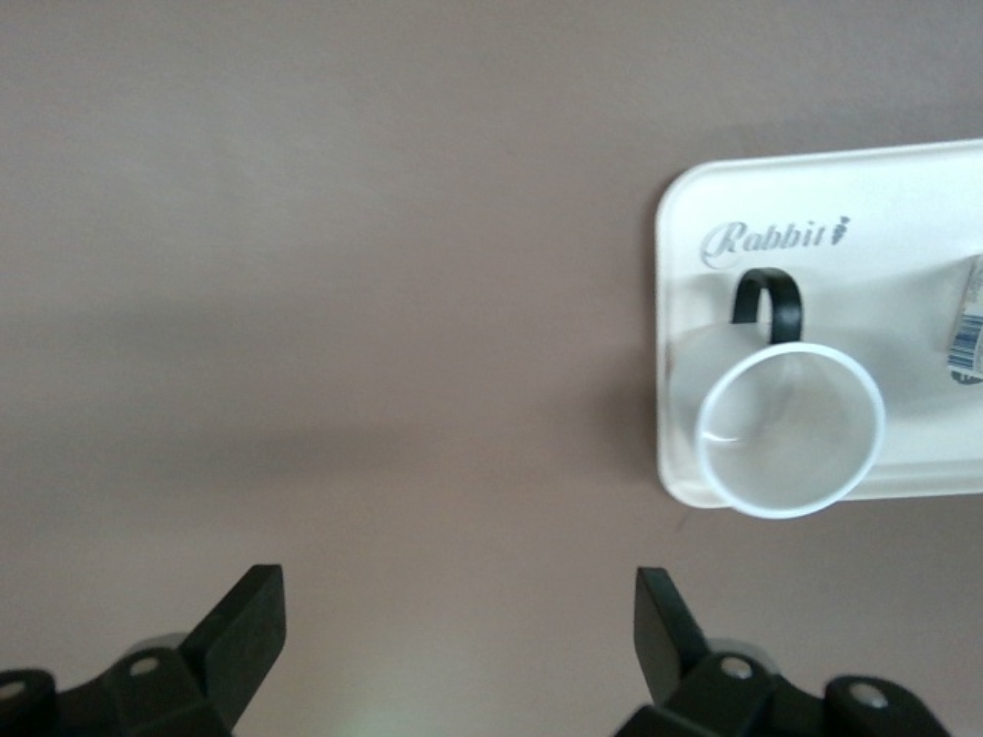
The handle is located 8.8 in from the end effector's fingertips.
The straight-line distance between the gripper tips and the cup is 11.5 in.
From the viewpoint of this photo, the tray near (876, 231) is 13.8 in away.
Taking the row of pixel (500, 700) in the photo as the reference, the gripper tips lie above it.
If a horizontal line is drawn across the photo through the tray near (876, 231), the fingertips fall below it.
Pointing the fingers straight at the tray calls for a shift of 9.3 in right and 5.2 in up.
